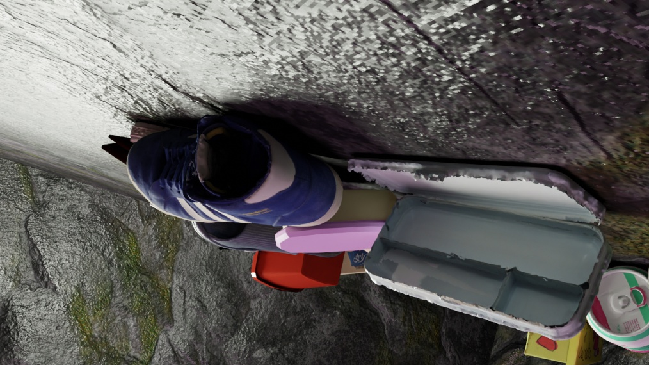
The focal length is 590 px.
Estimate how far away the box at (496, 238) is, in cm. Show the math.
Edges: (348, 168), (603, 235)
Physical size across the view ~ 20.9 cm
Apparent size = sqrt((603 - 348)**2 + (235 - 168)**2) = 264 px
Distance = focal length * physical size / apparent size = 590 * 20.9 / 264 = 46.7 cm
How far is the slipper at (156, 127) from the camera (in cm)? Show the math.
Edges: (130, 138), (340, 165)
Physical size across the view ~ 22.4 cm
Apparent size = sqrt((340 - 130)**2 + (165 - 138)**2) = 212 px
Distance = focal length * physical size / apparent size = 590 * 22.4 / 212 = 62.3 cm
